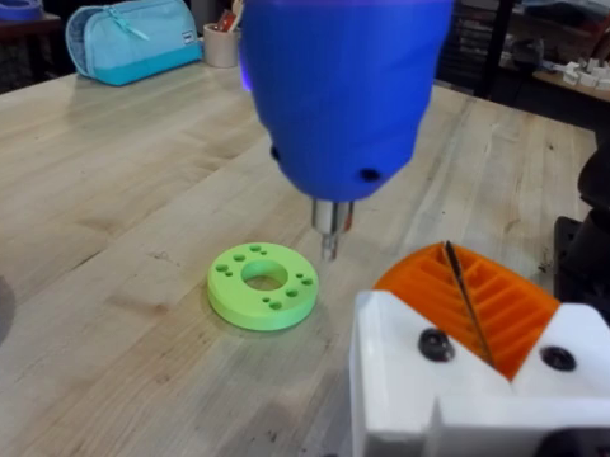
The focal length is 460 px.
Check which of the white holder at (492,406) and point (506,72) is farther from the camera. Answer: point (506,72)
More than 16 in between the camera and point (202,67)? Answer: yes
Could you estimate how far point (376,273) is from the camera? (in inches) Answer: about 16.5 in
